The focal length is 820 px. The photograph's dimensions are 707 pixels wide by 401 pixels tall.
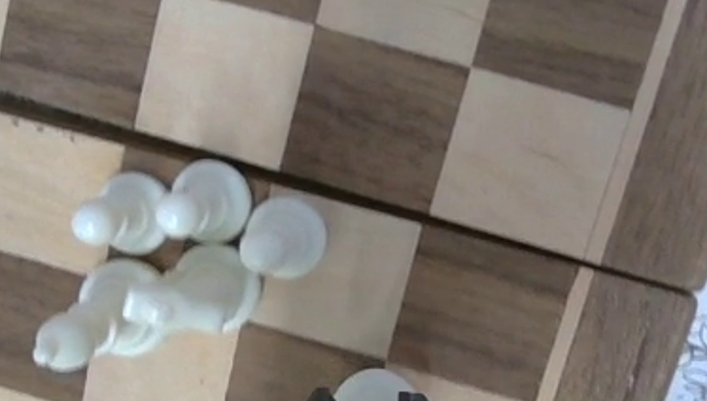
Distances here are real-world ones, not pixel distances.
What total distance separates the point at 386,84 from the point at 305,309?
0.047 metres

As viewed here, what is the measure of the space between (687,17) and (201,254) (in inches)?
3.98

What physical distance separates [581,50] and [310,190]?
0.190 feet

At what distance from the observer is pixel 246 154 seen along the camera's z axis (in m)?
0.165

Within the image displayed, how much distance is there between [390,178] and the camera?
161 millimetres

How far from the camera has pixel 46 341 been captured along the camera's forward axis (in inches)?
5.42

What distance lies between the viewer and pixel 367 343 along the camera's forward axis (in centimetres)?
16.3

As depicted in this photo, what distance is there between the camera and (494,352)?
0.160 meters

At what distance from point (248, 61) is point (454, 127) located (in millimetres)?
42

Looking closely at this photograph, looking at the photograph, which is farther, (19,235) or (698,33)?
(19,235)

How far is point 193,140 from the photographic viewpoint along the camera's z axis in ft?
0.545

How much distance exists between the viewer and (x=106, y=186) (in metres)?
0.165

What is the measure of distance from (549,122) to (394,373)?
0.057 metres

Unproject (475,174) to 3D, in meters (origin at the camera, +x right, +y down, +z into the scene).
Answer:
(0.023, -0.005, 0.158)

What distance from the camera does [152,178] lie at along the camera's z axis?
166mm

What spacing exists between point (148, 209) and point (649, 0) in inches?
3.99

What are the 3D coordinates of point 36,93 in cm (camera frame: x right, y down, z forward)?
(-6.4, -2.1, 17.0)

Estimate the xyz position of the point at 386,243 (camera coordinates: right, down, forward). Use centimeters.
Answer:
(0.7, 0.9, 16.1)

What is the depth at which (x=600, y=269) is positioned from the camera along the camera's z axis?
0.157m
